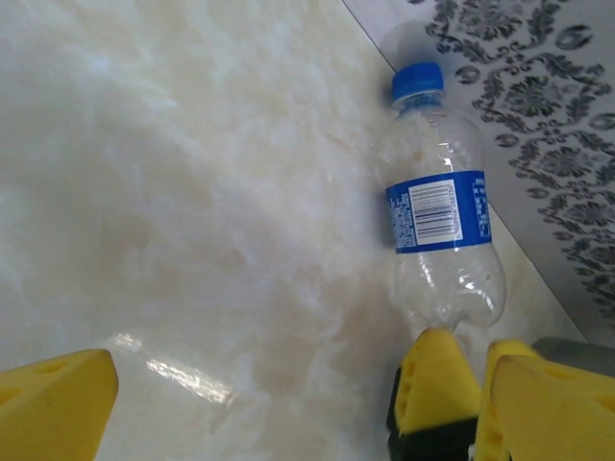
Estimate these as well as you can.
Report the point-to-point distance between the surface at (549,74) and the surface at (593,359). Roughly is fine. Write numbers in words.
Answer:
ten inches
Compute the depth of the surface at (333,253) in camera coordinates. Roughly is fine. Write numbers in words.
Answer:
nine inches
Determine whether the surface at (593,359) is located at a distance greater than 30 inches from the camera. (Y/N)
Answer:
N
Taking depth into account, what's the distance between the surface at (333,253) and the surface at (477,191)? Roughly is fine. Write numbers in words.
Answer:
three inches
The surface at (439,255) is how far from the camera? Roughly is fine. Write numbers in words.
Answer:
nine inches
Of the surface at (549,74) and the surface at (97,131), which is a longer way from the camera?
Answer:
the surface at (549,74)
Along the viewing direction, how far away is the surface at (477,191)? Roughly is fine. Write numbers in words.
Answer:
eight inches
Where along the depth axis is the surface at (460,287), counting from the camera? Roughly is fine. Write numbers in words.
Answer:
nine inches
